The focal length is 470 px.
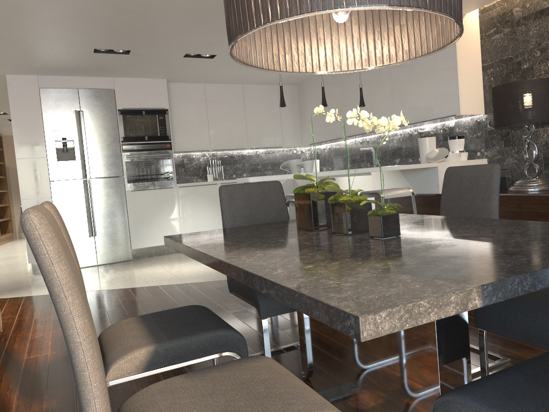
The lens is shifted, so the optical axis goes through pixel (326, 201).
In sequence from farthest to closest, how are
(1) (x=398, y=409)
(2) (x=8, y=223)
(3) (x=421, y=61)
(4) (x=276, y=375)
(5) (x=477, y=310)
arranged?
1. (2) (x=8, y=223)
2. (3) (x=421, y=61)
3. (5) (x=477, y=310)
4. (1) (x=398, y=409)
5. (4) (x=276, y=375)

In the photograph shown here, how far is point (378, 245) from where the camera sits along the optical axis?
137cm

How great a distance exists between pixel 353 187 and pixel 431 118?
55.8 inches

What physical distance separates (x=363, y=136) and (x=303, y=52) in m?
5.18

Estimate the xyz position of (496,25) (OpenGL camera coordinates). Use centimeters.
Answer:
(172, 178, -478)

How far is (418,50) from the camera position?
1793 millimetres

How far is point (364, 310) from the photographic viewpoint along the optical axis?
2.47ft

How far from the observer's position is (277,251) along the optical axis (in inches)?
55.7

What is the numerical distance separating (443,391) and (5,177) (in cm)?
1241

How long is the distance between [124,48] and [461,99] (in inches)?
143

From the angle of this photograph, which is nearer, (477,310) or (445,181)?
(477,310)

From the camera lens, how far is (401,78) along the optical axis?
5601 mm

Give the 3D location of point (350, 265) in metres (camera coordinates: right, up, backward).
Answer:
(0.06, -0.15, -1.12)

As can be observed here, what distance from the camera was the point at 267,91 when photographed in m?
7.73

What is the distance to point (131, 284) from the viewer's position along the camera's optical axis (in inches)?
192

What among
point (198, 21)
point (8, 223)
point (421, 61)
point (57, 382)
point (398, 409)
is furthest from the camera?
point (8, 223)

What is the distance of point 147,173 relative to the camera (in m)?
6.60

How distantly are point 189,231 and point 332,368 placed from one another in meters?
5.46

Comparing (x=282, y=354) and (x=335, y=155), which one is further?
(x=335, y=155)

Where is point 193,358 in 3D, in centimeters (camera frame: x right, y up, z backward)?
(-44, -51, -154)

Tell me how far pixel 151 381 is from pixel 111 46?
12.8ft

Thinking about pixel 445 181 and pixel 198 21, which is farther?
pixel 198 21

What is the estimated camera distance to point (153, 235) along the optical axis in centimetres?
665
